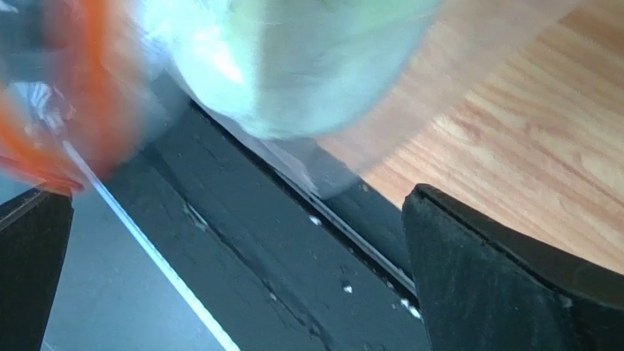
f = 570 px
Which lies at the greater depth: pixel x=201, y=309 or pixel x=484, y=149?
I'd go with pixel x=201, y=309.
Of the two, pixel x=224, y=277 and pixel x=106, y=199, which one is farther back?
Pixel x=106, y=199 sits farther back.
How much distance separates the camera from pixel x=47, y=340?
Approximately 57.8 centimetres.
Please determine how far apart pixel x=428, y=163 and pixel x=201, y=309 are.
Around 21.1 centimetres.
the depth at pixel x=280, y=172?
Depth: 37.5 centimetres.
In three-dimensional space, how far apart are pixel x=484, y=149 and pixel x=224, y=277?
It comes to 20.2 centimetres.
